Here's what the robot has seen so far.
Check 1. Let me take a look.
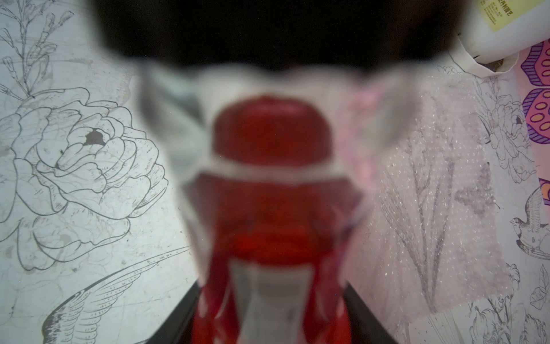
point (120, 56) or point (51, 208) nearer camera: point (51, 208)
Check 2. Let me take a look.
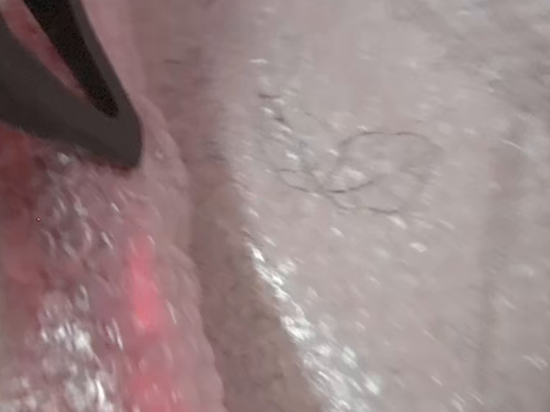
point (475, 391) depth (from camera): 0.19 meters
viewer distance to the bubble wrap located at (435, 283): 0.20 meters
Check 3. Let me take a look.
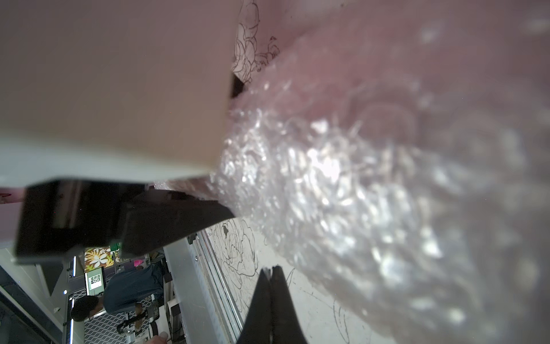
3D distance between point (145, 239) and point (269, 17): 0.15 meters
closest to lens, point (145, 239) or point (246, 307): point (145, 239)
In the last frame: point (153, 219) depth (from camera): 0.08 meters
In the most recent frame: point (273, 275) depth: 0.09 meters
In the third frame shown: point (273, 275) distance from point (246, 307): 0.19 meters
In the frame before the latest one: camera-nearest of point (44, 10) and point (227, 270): point (44, 10)
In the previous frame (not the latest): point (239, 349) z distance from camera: 0.19 meters
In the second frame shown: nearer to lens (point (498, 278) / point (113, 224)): point (113, 224)
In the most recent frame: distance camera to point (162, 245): 0.09 meters
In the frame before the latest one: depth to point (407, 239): 0.20 meters
